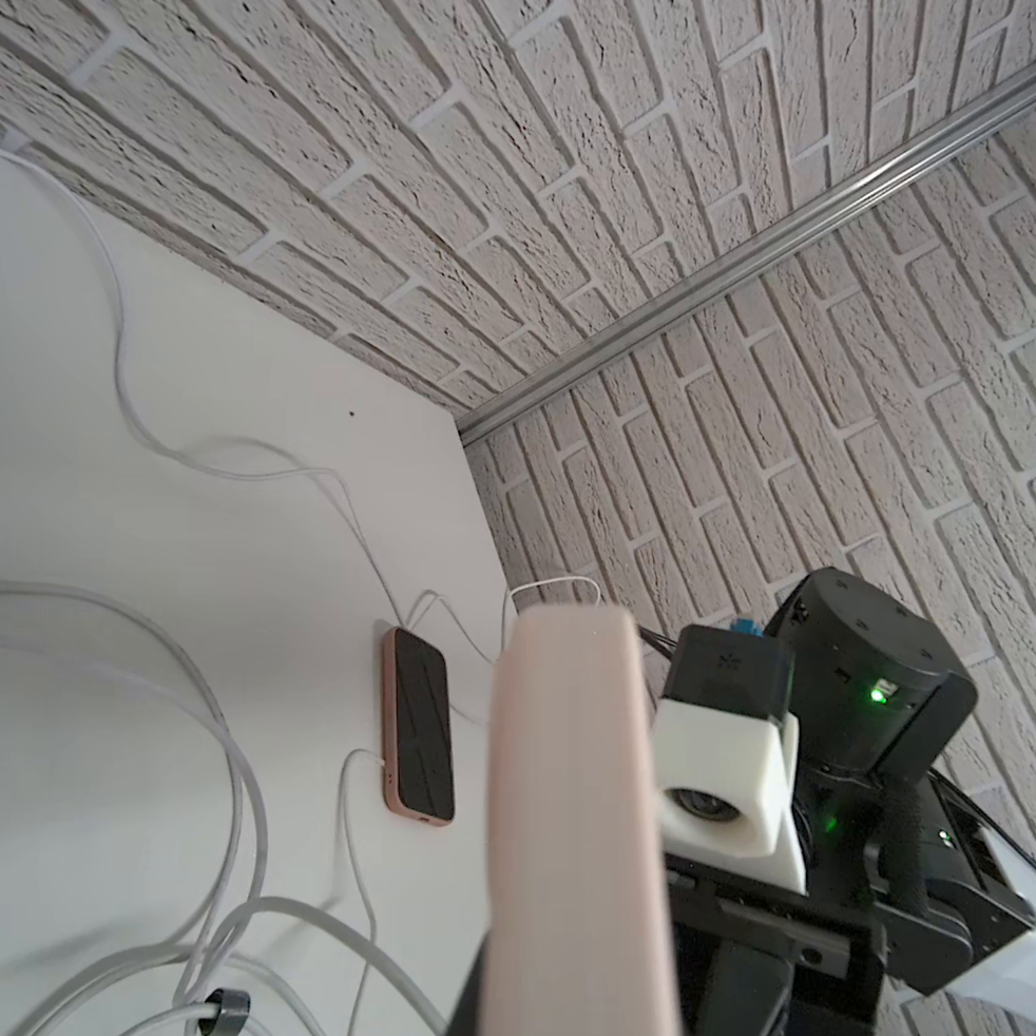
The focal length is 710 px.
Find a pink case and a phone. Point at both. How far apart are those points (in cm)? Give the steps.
Pink case: at (601, 996), depth ≈ 5.6 cm
Phone: at (411, 663), depth ≈ 59.4 cm
Difference in the image plane ≈ 14.6 cm
Depth difference = 59.4 - 5.6 = 53.8 cm
Distance = √(difference in the image plane² + depth difference²) = √(14.6² + 53.8²) = 55.7 cm
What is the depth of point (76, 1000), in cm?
29.9
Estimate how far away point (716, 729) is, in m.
0.178
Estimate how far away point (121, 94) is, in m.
0.450
